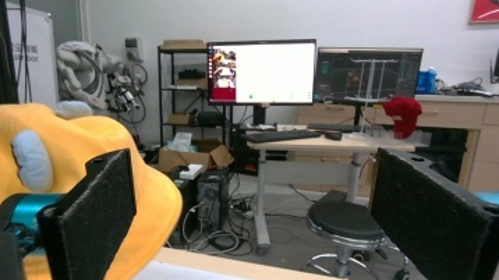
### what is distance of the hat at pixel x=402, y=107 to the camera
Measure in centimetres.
144.8 cm

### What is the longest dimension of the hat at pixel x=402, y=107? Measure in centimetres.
18.2 cm

